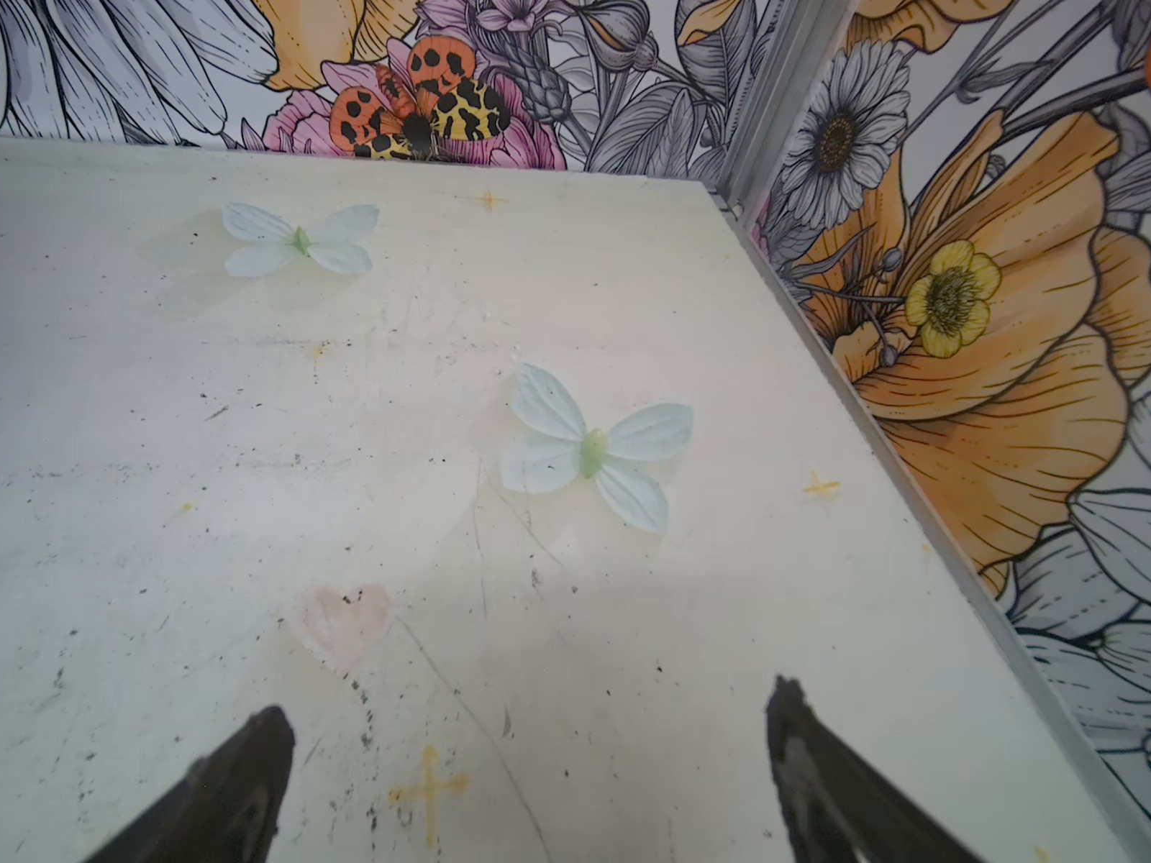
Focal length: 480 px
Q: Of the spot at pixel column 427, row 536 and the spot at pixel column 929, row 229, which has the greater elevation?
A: spot at pixel column 929, row 229
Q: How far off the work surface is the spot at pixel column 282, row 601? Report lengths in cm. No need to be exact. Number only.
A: 0
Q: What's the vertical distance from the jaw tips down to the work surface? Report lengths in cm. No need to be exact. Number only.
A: 9
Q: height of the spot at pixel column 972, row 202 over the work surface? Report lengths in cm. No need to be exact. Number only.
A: 8
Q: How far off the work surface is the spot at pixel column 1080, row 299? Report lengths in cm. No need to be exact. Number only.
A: 8
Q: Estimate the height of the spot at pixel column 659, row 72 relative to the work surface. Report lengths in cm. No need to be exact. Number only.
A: 6
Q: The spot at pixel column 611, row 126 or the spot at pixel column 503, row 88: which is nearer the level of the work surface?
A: spot at pixel column 611, row 126
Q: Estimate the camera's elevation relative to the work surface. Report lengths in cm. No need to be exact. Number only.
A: 19
